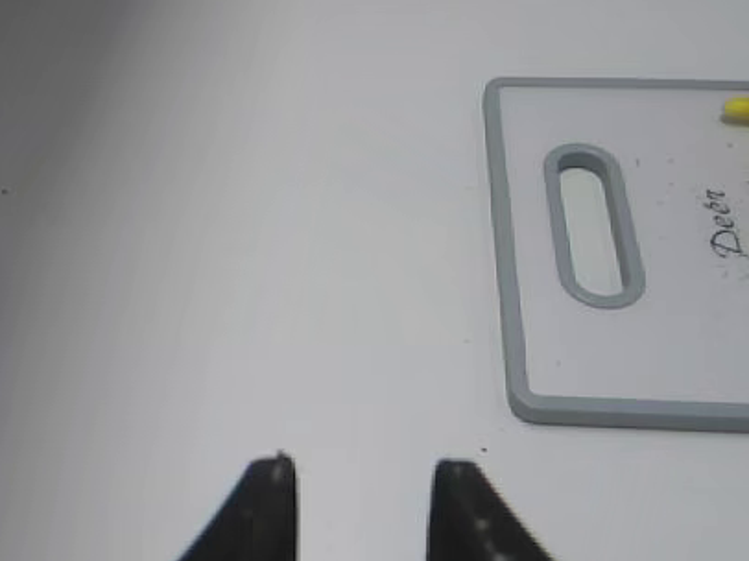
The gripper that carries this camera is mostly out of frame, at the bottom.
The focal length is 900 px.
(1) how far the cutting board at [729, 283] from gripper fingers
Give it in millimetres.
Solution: Something like 360 millimetres.
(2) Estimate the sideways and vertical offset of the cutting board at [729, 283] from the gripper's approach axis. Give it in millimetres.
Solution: Move 177 millimetres right and 75 millimetres down.
